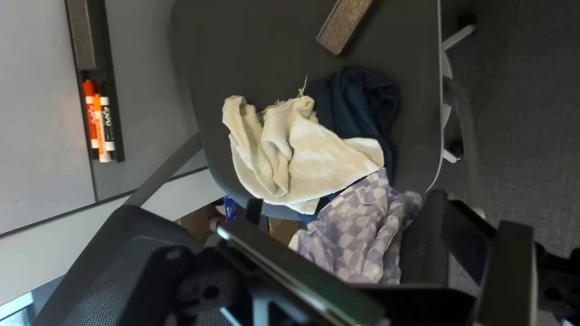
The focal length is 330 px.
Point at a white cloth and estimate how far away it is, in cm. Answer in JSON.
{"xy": [297, 163], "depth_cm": 56.7}
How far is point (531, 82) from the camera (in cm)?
109.0
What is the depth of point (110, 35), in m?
0.632
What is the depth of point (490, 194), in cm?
122.4
